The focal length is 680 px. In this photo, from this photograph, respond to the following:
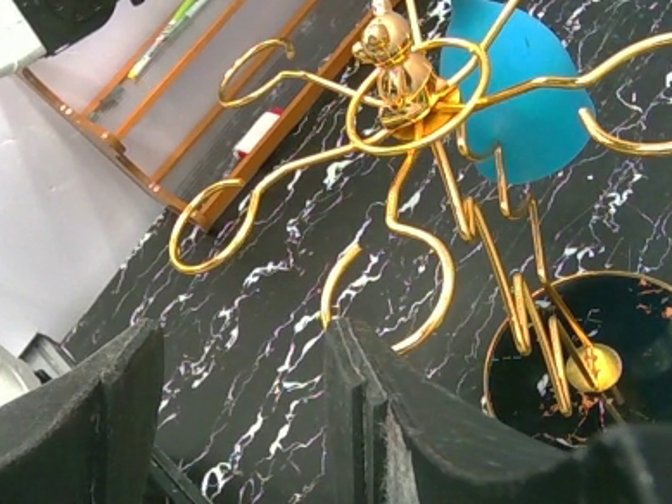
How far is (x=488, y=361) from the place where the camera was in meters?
0.520

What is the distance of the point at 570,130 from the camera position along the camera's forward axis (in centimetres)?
41.4

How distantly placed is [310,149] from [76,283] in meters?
0.387

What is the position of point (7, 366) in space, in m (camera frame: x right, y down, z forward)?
(-0.277, 0.097, 0.552)

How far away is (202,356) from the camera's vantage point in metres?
0.722

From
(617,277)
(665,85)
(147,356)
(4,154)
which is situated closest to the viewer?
(147,356)

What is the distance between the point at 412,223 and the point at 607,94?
0.686ft

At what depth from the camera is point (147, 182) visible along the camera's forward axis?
86.4 cm

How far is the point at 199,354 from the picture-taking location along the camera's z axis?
72.6cm

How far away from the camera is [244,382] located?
0.669 metres

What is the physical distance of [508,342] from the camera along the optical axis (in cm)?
52.2

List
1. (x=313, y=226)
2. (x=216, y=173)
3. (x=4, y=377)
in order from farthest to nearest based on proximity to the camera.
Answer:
1. (x=216, y=173)
2. (x=313, y=226)
3. (x=4, y=377)

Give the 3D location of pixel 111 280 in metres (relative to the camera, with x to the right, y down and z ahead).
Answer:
(-0.306, 0.039, 0.906)

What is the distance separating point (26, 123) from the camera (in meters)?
0.824

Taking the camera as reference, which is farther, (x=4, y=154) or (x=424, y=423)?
(x=4, y=154)

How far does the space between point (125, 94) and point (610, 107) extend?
0.565m

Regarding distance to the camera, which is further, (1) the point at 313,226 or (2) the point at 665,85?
(1) the point at 313,226

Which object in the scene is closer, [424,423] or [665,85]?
[424,423]

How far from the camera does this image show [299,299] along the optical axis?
692 millimetres

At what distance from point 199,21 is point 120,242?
32.5 centimetres

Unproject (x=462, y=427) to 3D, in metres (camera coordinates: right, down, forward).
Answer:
(0.015, 0.022, 0.085)

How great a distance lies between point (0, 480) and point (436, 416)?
53 millimetres

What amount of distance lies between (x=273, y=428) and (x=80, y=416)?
545mm
